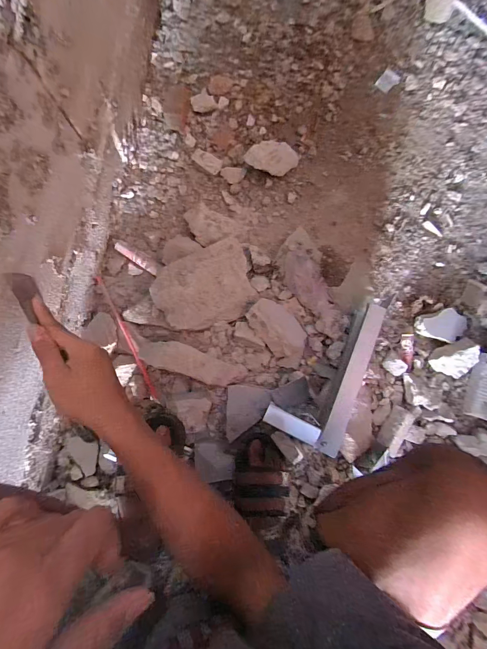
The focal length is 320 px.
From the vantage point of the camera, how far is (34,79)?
1.149 ft

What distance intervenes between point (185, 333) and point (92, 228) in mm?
255

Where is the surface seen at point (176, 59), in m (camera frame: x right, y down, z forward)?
(-0.146, -0.576, 0.690)

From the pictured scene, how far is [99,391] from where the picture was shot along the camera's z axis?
32.6 centimetres

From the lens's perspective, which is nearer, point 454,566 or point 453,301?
point 454,566

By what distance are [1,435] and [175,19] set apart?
853 mm

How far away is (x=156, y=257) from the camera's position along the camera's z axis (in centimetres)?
64.4

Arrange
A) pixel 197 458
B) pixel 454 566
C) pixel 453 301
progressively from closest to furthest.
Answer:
pixel 454 566
pixel 197 458
pixel 453 301

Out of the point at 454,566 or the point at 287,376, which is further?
the point at 287,376

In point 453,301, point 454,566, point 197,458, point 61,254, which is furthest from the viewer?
point 453,301

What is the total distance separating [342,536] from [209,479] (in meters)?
0.318

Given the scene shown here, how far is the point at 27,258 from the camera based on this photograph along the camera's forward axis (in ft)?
1.310

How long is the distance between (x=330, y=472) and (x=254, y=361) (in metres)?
0.267

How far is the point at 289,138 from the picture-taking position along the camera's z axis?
28.01 inches

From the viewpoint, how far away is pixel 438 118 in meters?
0.735

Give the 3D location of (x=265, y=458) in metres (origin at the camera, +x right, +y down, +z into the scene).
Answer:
(0.041, 0.249, 0.592)

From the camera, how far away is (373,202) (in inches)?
28.08

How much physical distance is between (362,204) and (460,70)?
41.5 cm

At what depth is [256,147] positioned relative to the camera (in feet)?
2.111

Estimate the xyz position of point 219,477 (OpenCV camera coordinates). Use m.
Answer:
(-0.047, 0.293, 0.610)

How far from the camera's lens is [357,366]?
57.7 cm

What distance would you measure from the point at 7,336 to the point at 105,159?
0.342 metres

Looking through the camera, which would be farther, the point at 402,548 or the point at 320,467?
the point at 320,467
